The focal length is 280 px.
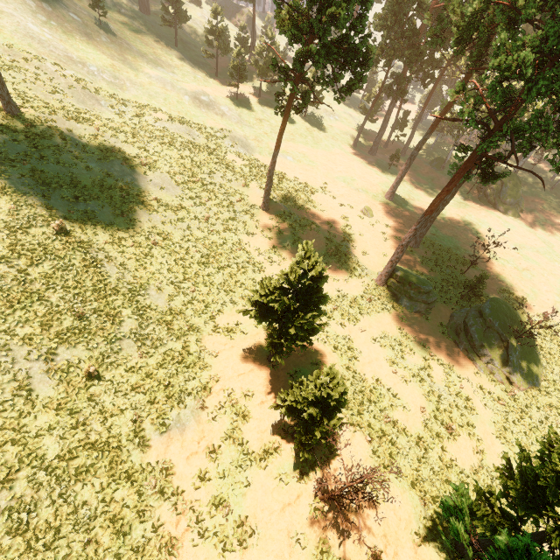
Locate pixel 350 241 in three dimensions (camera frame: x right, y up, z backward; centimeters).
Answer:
(759, 410, -3017)

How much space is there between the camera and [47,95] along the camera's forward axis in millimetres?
24438

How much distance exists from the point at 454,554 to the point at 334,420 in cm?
915

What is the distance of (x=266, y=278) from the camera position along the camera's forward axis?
46.6 ft

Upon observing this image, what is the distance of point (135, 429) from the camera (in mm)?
12820

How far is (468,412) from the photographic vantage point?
19484 mm

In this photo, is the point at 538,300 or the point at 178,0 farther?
the point at 178,0

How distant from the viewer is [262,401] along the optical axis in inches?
623

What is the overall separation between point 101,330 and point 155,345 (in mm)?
2900

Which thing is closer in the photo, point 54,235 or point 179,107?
point 54,235

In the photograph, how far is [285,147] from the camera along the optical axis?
40062 mm

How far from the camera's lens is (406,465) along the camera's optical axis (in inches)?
601

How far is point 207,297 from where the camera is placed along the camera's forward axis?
2033 cm

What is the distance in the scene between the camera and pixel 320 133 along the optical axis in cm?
4709

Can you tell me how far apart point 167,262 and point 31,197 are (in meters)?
8.96

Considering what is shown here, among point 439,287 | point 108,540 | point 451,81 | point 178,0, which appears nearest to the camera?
point 108,540

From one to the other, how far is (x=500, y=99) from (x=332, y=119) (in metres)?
46.1

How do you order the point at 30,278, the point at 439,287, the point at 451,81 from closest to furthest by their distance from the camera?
the point at 30,278 < the point at 439,287 < the point at 451,81

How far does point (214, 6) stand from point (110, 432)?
53.9 meters

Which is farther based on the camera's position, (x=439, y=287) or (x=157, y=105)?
(x=157, y=105)

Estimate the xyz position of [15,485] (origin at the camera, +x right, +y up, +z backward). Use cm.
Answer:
(-978, -758, -1034)

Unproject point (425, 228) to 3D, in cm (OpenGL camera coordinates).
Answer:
(1638, 576, -3148)

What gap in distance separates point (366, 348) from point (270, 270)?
32.6 feet
